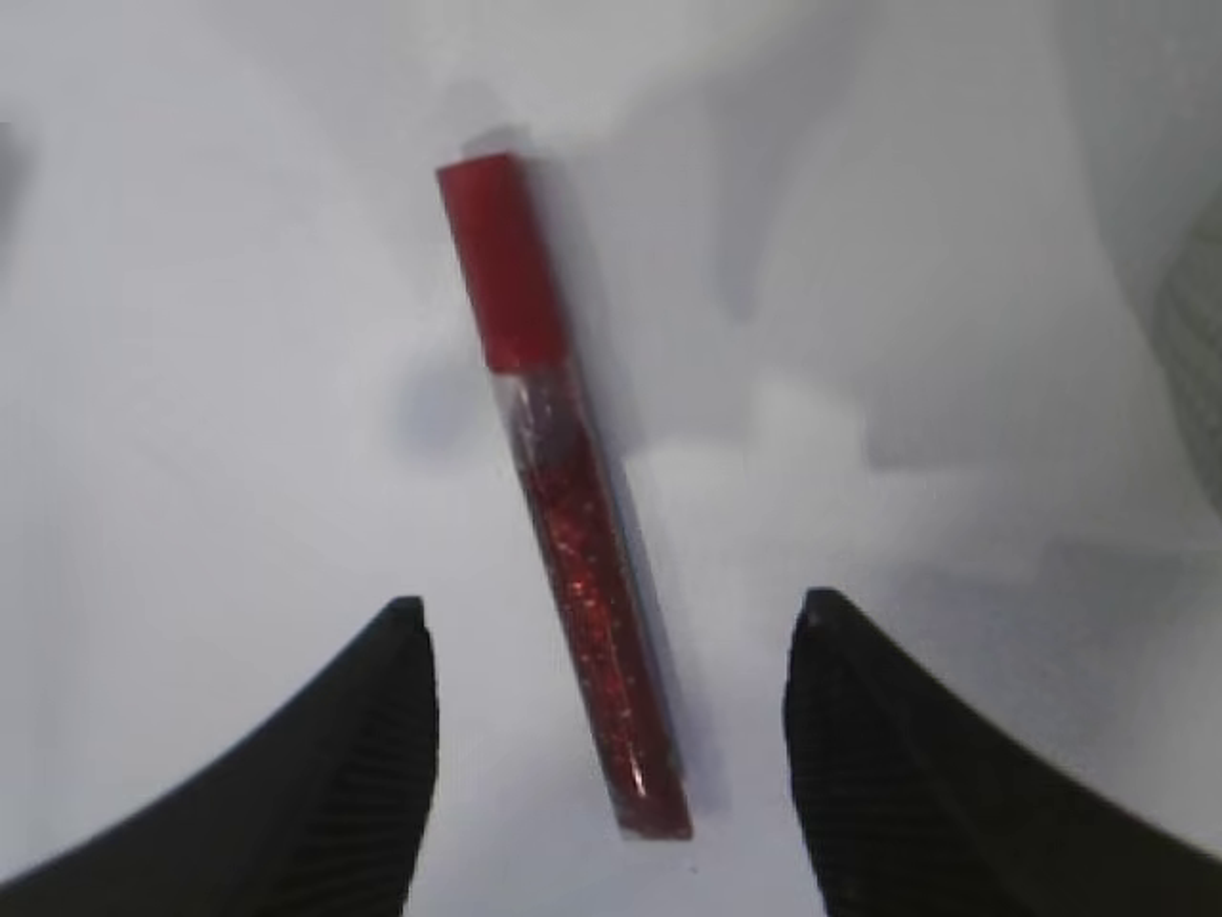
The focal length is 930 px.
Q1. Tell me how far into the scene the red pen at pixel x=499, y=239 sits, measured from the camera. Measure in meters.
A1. 0.144 m, roughly.

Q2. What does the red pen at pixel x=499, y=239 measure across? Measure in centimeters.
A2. Maybe 1.4 cm.

